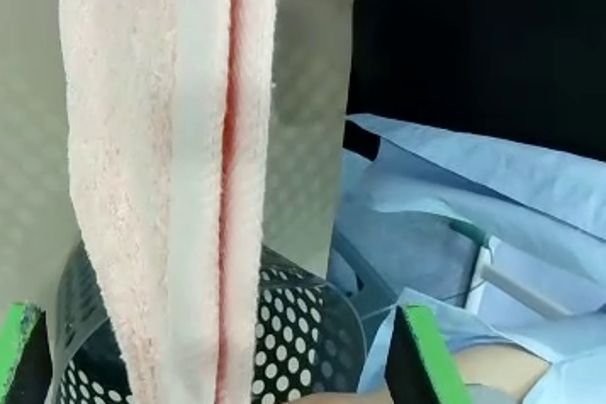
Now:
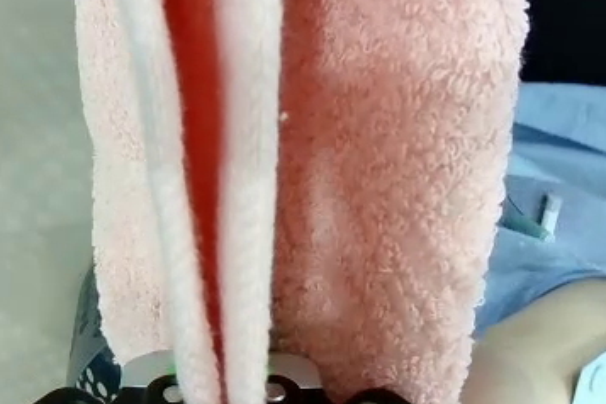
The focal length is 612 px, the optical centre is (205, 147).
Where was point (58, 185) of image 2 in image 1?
[33, 179]
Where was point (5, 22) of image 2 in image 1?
out of view
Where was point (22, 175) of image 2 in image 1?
out of view
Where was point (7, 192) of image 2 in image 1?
out of view
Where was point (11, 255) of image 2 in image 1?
out of view
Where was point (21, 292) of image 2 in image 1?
out of view
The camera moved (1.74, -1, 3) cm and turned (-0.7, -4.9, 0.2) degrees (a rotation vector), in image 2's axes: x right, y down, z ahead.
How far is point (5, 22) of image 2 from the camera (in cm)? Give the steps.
Same point in image 1: out of view, so can't triangulate
Depth by eye ≈ 45.9 cm
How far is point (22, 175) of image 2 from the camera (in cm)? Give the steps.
Same point in image 1: out of view, so can't triangulate
Depth by eye ≈ 49.3 cm
